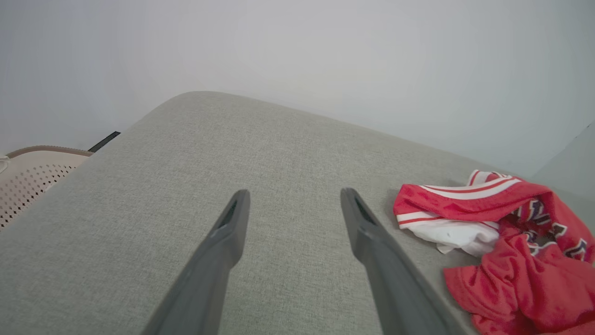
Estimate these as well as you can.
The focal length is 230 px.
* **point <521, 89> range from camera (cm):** 54.0
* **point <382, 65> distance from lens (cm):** 54.0
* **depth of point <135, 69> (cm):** 59.7
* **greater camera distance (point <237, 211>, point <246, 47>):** point <246, 47>
